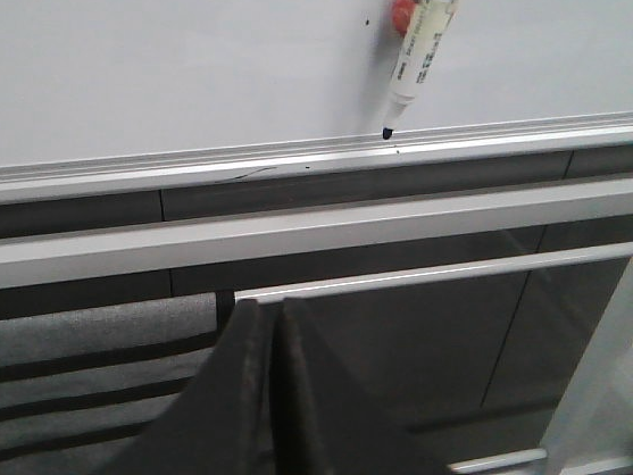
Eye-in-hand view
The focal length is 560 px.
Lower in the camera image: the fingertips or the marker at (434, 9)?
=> The fingertips.
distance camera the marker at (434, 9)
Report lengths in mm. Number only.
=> 235
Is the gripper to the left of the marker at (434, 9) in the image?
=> Yes.
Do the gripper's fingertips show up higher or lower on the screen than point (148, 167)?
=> Lower.
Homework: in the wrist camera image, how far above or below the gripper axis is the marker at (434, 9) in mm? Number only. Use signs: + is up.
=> +56
